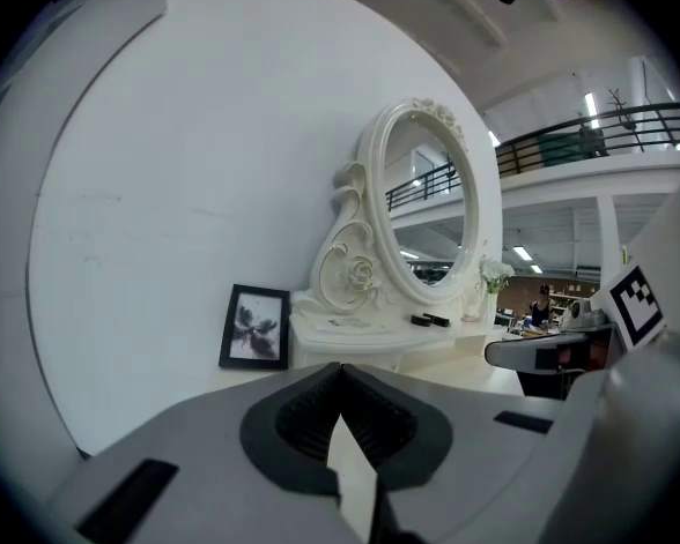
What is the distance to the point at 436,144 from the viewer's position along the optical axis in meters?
0.507

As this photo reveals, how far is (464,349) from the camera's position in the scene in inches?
18.85

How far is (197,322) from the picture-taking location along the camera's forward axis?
277mm

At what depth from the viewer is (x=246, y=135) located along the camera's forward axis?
0.298 m

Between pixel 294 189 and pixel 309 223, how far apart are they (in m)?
0.080

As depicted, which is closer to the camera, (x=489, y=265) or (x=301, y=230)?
(x=301, y=230)

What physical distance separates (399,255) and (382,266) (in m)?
0.047

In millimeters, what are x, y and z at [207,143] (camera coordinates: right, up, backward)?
(-277, 275, -267)

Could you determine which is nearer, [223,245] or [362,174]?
[223,245]

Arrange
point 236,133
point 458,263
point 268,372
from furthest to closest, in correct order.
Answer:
1. point 458,263
2. point 236,133
3. point 268,372

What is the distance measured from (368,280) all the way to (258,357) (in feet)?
0.808

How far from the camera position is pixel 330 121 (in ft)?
1.197

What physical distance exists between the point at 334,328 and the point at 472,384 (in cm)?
32.2

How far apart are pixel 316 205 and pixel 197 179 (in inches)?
10.10

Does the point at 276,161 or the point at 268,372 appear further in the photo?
the point at 276,161

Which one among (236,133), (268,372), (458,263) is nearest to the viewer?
(268,372)

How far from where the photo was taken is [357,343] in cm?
22.0

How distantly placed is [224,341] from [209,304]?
0.093 m

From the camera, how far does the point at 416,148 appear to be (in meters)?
0.462

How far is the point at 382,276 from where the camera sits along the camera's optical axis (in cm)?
38.6

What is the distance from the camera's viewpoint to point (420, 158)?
472 millimetres

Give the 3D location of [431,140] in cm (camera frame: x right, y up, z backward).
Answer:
(32.4, 46.8, -49.5)

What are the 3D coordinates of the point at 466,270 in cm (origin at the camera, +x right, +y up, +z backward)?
(43.0, 0.7, -52.0)
